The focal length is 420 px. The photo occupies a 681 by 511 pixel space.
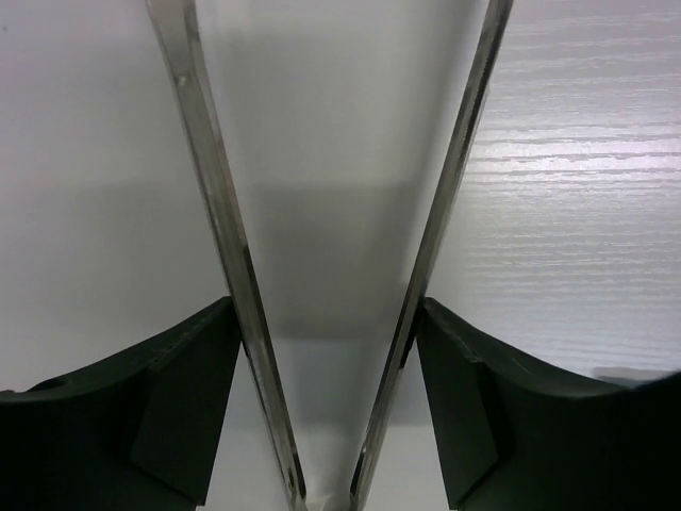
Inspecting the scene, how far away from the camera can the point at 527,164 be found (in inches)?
5.31

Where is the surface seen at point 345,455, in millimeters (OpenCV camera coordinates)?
(0, 82, 171)

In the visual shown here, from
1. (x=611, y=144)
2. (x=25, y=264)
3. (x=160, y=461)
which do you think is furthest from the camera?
(x=25, y=264)

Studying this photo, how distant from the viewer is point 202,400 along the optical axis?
0.365 ft

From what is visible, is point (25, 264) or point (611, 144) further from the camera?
point (25, 264)

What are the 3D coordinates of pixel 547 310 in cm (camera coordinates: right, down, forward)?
(7.2, 1.9, 14.7)

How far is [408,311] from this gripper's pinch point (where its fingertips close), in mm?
30

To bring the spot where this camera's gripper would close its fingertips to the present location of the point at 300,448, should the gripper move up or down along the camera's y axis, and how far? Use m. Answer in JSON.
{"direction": "down", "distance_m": 0.061}

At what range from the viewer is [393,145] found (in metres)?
0.138

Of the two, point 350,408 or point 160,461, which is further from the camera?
point 350,408

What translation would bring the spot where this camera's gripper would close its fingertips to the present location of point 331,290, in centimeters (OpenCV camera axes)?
(0.2, -0.6, 0.4)

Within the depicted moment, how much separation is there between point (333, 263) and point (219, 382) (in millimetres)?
55

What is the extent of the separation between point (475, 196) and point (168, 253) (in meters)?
0.113

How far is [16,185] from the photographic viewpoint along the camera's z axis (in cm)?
15.5

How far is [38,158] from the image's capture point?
15.1 centimetres

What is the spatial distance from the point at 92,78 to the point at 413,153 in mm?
113

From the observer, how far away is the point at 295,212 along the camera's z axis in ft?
0.481

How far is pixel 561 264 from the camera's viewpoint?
0.142m

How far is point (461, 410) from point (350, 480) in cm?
10.4

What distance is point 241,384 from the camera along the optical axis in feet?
0.549

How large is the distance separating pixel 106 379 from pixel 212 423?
0.159ft

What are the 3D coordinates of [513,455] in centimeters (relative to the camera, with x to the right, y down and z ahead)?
(2.6, 3.1, 6.5)

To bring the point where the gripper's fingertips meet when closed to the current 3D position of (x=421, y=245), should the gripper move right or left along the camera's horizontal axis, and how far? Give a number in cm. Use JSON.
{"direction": "right", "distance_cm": 3.4}

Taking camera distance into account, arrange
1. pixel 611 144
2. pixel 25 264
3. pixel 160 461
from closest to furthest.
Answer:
pixel 160 461 → pixel 611 144 → pixel 25 264

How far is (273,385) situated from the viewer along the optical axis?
0.164 m

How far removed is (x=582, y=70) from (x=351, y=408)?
14.2cm

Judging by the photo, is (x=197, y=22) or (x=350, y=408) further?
(x=350, y=408)
